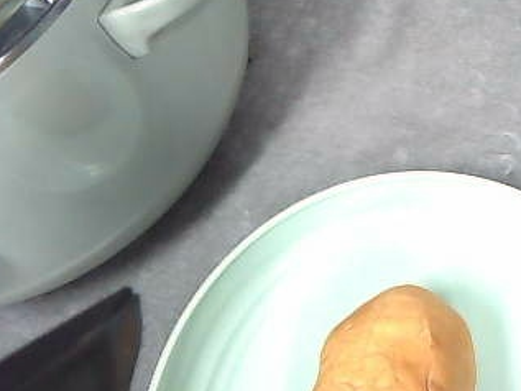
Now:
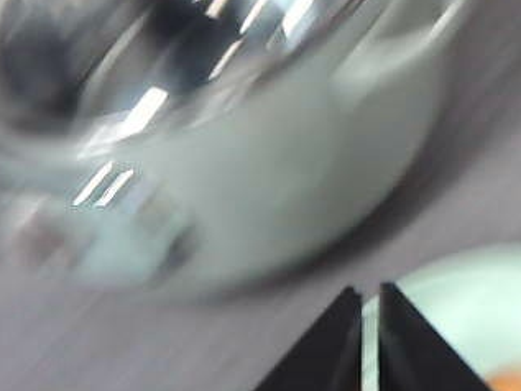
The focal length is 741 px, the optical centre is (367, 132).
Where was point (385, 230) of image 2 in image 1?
[217, 189]
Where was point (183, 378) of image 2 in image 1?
out of view
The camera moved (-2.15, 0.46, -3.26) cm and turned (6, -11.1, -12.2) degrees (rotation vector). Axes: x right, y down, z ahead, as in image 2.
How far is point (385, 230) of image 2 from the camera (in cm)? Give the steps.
Match in image 1: (217, 189)
Lens distortion: small
With the camera's turn undone = (217, 189) rotated by (-6, 11.1, 12.2) degrees = (344, 248)
Disparity in x = 344 - 385 = -41 px
Pixels from centre = 344 - 367 = -23 px
Depth = (focal length · move right - pixels from centre · move ahead) / disparity = (741 · (-2.15) - (-23) · (-3.26)) / (-41) = (-1593.15 - 74.98) / (-41) = -1668.13 / (-41) = 40.7 cm
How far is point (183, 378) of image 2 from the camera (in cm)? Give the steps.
Match in image 1: out of view, so can't triangulate
Depth ≈ 37.8 cm
